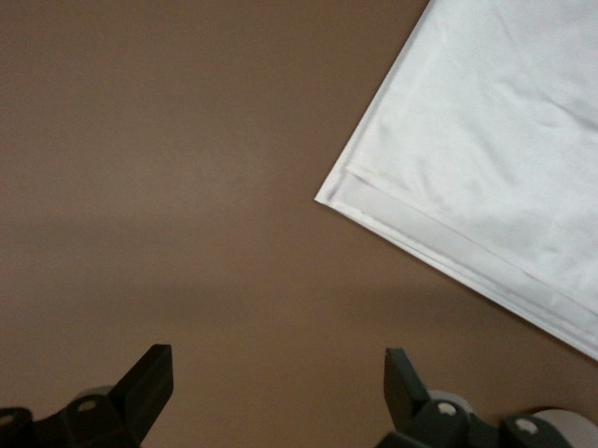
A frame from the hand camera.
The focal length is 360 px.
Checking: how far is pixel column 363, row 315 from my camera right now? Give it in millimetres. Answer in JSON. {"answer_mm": 374}
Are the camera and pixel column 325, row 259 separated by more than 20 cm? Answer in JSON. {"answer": true}
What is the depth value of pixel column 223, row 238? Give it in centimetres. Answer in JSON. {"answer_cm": 38.3}
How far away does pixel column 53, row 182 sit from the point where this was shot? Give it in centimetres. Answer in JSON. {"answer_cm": 39.7}
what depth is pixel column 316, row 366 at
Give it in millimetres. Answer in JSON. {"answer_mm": 382}
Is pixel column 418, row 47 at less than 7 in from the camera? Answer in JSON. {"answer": false}
